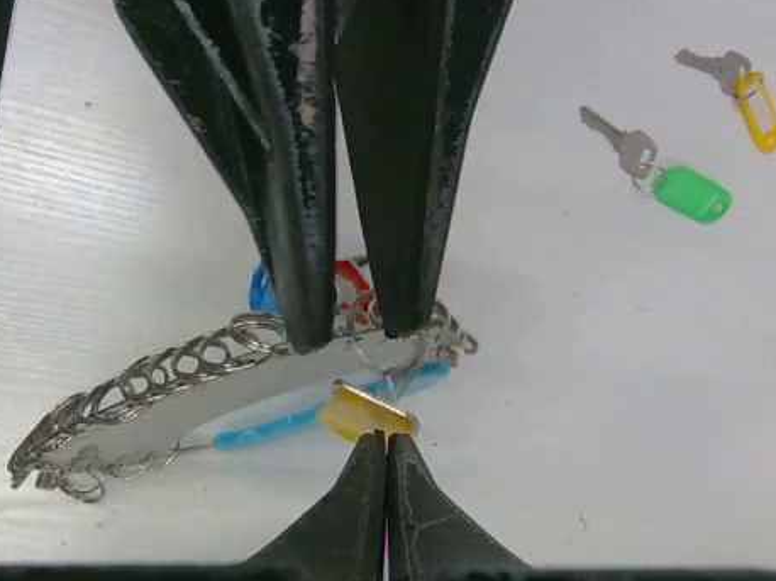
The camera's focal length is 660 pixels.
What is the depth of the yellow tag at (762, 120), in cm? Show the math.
Real span ≈ 4.8 cm
Endpoints: (746, 75), (774, 151)
Apparent span = sqrt((774 - 746)^2 + (151 - 75)^2) = 81 px
Depth = focal length * real span / apparent span = 660 * 4.8 / 81 = 39.1 cm
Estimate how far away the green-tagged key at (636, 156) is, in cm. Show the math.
Real span ≈ 9.9 cm
Endpoints: (581, 118), (722, 216)
Apparent span = sqrt((722 - 581)^2 + (216 - 118)^2) = 172 px
Depth = focal length * real span / apparent span = 660 * 9.9 / 172 = 38.0 cm
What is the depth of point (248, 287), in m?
0.299
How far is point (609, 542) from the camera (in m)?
0.363
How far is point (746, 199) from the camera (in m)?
0.388
